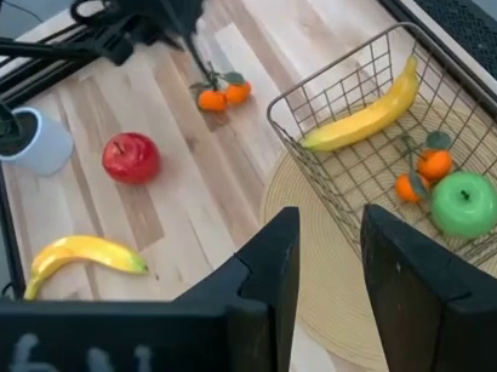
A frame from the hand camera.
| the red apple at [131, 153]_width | 8.2 centimeters |
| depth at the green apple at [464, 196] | 45.0 centimeters |
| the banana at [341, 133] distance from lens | 54.8 centimeters |
